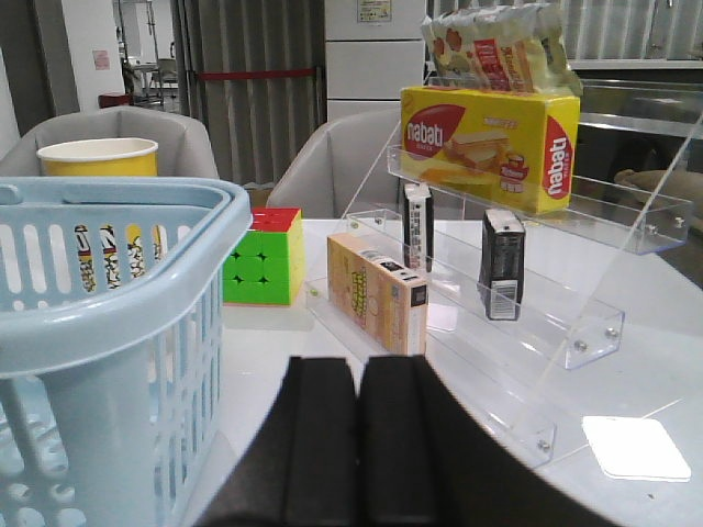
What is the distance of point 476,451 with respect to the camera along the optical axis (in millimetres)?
83

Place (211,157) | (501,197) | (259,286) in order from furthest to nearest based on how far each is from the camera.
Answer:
(211,157) > (259,286) > (501,197)

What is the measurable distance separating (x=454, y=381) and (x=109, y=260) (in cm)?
30.1

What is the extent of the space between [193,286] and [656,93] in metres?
0.341

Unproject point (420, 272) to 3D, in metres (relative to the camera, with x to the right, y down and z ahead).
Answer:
(0.067, 0.021, 0.502)

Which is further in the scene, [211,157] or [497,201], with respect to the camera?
[211,157]

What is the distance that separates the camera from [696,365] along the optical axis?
49.6 cm

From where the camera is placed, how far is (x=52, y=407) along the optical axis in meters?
0.216

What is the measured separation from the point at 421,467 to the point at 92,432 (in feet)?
0.632

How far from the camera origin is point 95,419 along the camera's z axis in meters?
0.226

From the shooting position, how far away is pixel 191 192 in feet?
1.273

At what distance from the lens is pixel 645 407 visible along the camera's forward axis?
0.439 m

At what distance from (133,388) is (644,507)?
32.1cm

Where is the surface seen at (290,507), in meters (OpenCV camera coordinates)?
(-0.008, 0.035, 0.074)

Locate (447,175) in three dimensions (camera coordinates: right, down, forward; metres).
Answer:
(0.097, -0.073, 0.525)

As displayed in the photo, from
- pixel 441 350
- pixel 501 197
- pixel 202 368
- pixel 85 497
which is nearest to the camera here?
pixel 85 497

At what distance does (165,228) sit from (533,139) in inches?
11.33

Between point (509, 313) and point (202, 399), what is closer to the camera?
point (202, 399)

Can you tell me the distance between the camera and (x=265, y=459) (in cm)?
8.2

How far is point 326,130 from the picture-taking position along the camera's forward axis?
111.0cm

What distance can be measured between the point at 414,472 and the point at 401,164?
52.4 cm

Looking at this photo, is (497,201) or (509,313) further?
(497,201)

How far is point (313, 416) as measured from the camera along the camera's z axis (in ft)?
0.304
